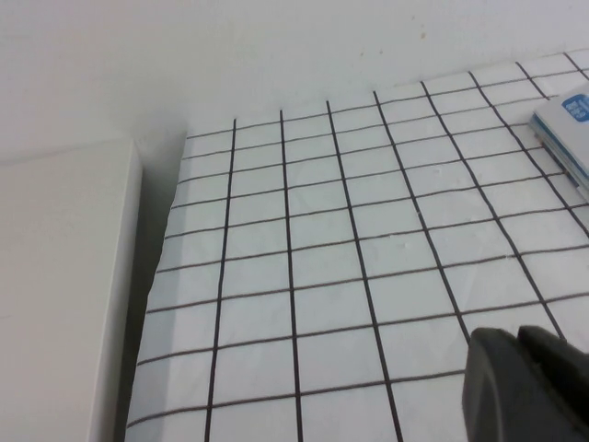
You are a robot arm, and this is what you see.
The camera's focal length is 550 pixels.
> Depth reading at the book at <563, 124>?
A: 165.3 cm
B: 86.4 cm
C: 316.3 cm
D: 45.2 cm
D
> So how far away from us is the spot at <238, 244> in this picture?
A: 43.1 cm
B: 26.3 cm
A
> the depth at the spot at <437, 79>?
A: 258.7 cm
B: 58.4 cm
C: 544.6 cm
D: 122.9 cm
B
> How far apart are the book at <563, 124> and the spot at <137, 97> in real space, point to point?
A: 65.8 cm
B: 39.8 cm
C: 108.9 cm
B
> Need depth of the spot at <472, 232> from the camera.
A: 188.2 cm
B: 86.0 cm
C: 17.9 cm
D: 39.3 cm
D
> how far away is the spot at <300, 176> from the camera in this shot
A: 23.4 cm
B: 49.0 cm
B
